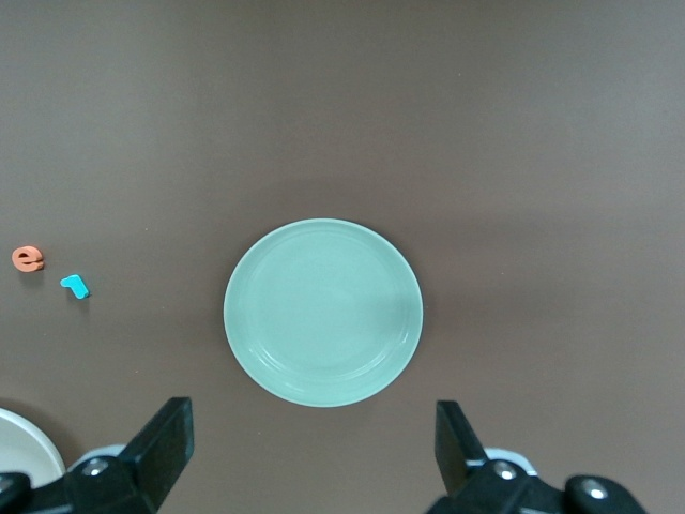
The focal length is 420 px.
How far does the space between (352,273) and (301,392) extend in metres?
0.141

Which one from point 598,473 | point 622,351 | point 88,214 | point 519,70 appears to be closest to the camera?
point 519,70

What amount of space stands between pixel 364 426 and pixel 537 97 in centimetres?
38.8

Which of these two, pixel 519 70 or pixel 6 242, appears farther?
pixel 6 242

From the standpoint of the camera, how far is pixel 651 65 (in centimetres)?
38.6

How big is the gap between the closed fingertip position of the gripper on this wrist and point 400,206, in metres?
0.283

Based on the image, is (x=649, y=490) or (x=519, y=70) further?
(x=649, y=490)

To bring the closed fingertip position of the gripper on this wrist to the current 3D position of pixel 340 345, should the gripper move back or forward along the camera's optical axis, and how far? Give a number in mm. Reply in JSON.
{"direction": "forward", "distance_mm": 280}

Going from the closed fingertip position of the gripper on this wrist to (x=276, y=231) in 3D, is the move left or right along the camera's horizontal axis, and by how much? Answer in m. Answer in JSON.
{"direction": "left", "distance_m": 0.054}

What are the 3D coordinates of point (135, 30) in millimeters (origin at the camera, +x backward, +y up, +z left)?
(-381, 212, 195)

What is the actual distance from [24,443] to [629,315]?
68.1cm

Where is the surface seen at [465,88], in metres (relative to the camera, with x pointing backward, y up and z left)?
(-0.391, 0.162, -0.114)

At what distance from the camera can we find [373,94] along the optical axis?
0.392m

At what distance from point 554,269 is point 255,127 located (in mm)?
336

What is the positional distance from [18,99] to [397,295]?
415 mm

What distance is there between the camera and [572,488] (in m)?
0.096

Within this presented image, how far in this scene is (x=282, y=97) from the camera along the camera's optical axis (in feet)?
1.290

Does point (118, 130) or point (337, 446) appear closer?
point (118, 130)

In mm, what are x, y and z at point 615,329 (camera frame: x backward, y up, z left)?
(-442, -76, -292)

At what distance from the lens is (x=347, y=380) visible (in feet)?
1.466

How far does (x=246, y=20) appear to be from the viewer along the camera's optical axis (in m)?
0.379

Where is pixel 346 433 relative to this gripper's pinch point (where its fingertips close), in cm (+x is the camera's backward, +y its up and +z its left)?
(-30.7, -13.9, -1.2)

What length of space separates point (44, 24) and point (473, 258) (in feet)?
1.529

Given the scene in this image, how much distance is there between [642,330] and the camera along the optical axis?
0.442 meters

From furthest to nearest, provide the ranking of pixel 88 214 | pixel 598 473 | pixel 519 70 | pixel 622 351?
pixel 598 473 > pixel 622 351 > pixel 88 214 > pixel 519 70

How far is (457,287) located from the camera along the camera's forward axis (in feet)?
1.422

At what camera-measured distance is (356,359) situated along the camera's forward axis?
0.446 m
